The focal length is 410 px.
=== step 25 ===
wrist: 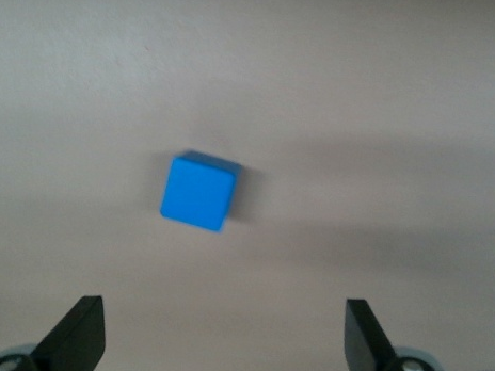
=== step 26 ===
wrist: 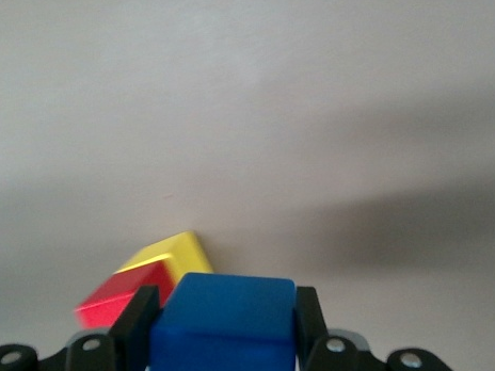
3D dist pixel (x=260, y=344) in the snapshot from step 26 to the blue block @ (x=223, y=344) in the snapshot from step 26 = 12 mm
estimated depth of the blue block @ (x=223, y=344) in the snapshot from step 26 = 133 mm
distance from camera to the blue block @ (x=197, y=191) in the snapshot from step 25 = 322 mm
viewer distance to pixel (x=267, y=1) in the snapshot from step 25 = 333 mm
